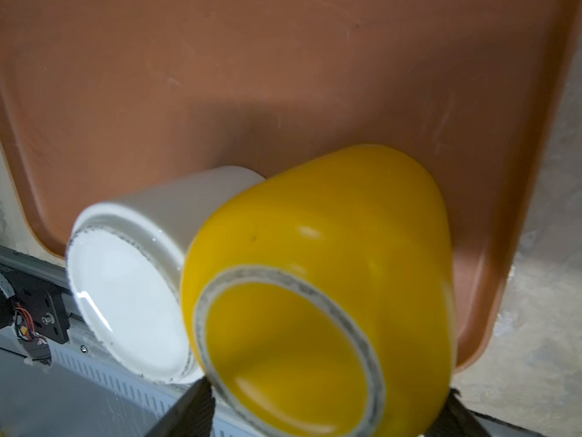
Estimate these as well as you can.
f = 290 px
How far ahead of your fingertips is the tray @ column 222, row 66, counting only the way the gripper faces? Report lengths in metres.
Something like 0.12 m.
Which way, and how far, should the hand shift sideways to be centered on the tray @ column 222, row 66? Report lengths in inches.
Looks like 2 in to the left.
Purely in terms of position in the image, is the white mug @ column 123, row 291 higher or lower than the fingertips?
The white mug @ column 123, row 291 is higher in the image.
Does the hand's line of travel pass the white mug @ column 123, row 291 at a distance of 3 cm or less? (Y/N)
N
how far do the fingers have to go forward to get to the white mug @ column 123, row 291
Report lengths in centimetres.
3 cm along the approach axis.
